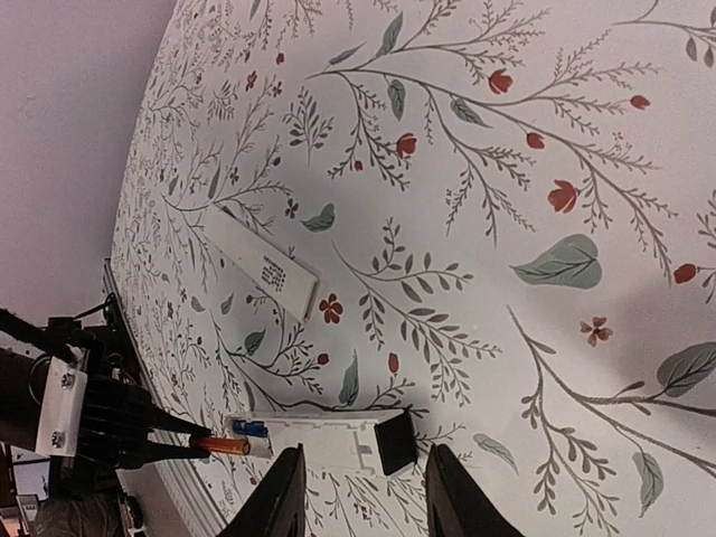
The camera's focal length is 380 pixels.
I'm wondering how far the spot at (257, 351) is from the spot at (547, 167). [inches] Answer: 8.3 inches
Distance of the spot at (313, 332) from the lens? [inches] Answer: 8.4 inches
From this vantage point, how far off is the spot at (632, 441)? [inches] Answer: 4.0 inches
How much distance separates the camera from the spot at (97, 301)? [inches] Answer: 27.2 inches
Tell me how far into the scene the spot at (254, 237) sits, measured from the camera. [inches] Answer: 10.0 inches
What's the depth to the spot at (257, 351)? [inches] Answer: 10.0 inches
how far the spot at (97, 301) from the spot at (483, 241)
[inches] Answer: 32.5 inches
